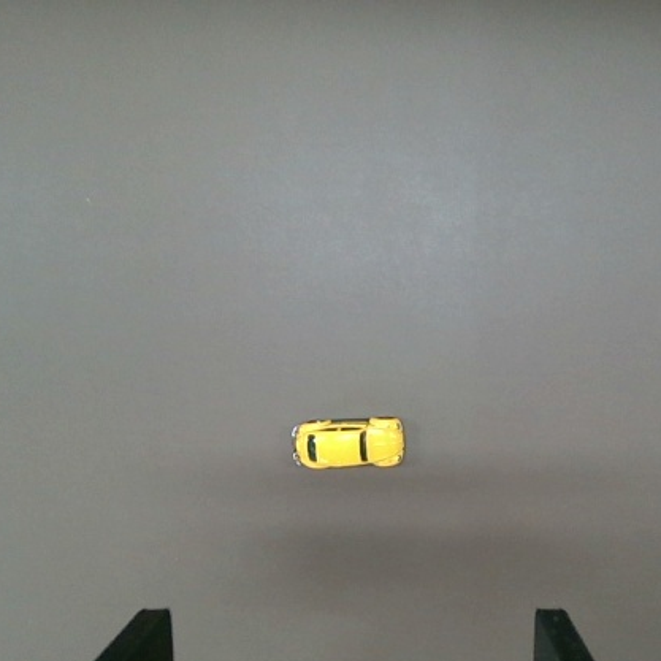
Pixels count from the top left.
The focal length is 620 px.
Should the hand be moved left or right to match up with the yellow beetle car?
left
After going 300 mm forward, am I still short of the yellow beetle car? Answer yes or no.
yes
